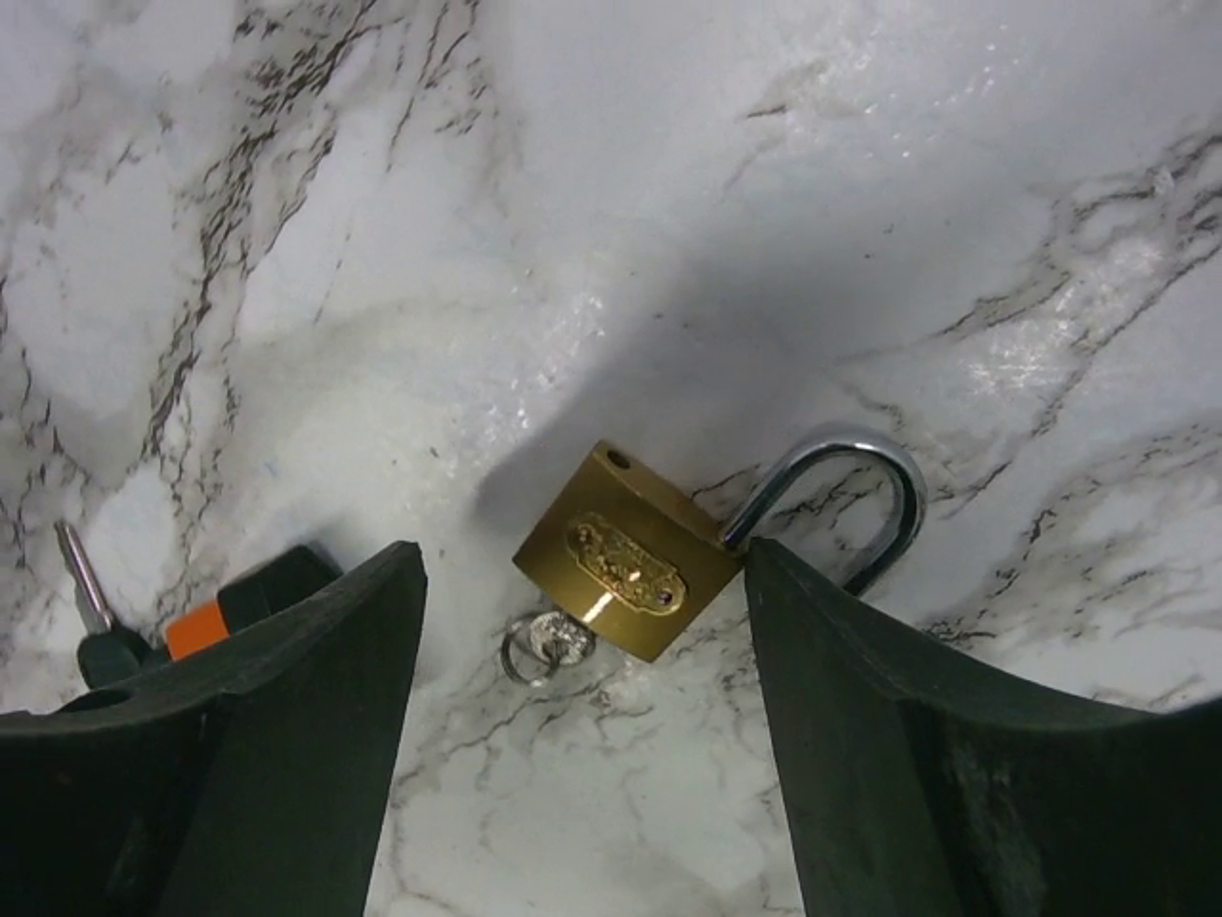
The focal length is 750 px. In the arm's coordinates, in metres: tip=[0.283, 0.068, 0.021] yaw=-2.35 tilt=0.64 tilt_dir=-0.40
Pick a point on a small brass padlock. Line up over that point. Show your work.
Small brass padlock: pixel (621, 551)
Spot straight below the gripper: (585, 561)
Offset right in the image ≈ 0.008 m
Offset up in the image ≈ 0.003 m
Image right, in the arm's axes = (cos(yaw), sin(yaw)) = (cos(-2.35), sin(-2.35)) = (-0.703, -0.711)
Image up, in the arm's axes = (-sin(yaw), cos(yaw)) = (0.711, -0.703)
Move = offset right · image right + offset up · image up = 0.008 · (-0.703, -0.711) + 0.003 · (0.711, -0.703) = (-0.003, -0.008) m
Goal = tip + move = (0.283, 0.068) + (-0.003, -0.008) = (0.280, 0.060) m
Distance to move = √((-0.003)² + (-0.008)²) = 0.009 m
Lined up to begin with (within 0.02 m)? 0.009 < 0.02, so yes
